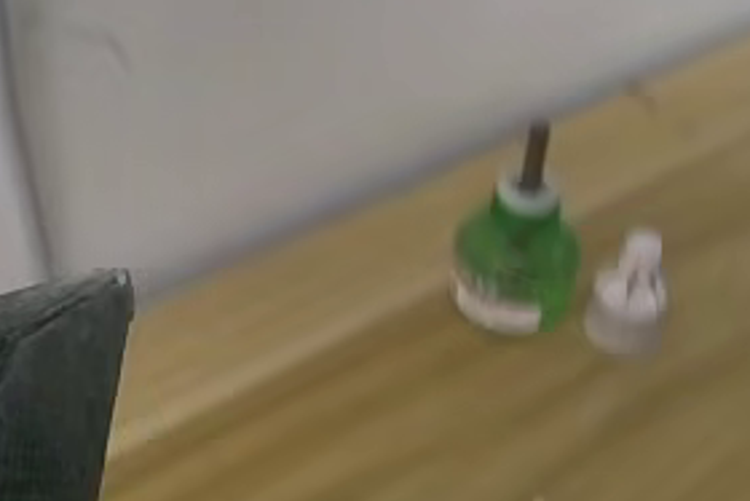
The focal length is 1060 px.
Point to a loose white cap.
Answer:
(625, 301)
